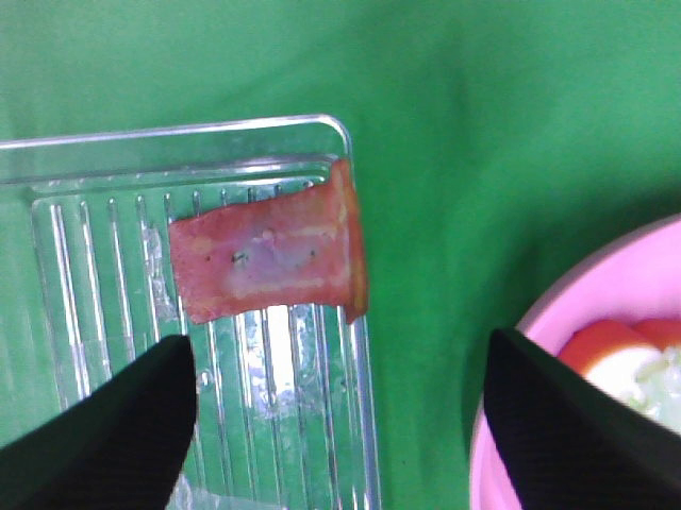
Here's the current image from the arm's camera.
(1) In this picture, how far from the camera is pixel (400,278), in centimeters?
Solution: It's 21.1 centimeters away.
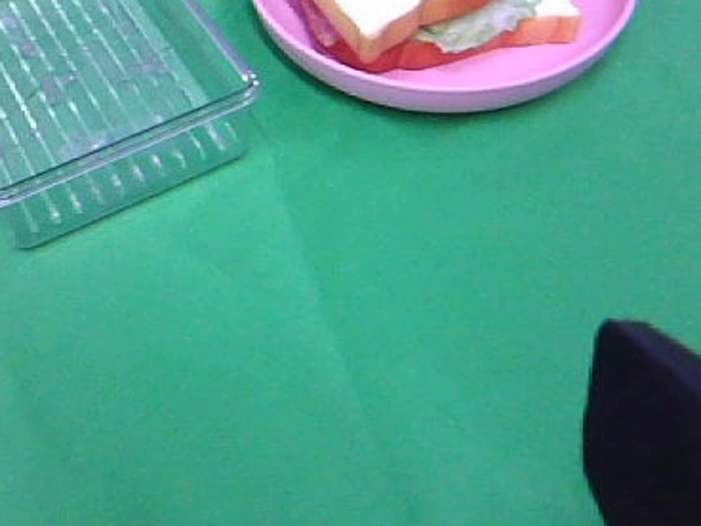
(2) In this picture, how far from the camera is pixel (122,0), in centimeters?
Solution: It's 51.6 centimeters away.
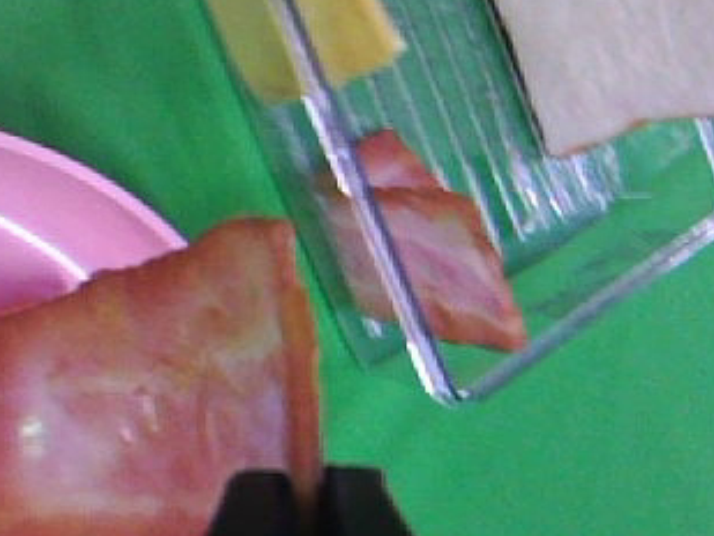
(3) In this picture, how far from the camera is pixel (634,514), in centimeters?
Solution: It's 39.5 centimeters away.
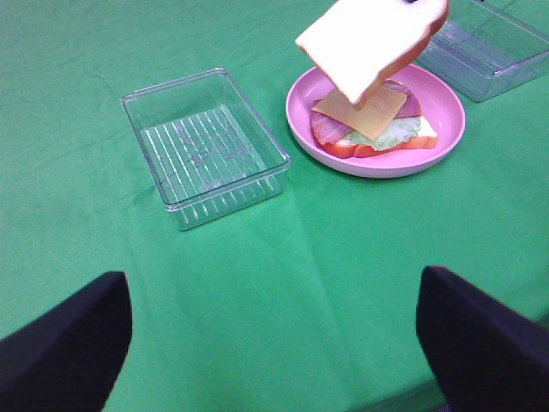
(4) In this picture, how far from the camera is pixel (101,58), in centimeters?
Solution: It's 64.2 centimeters away.
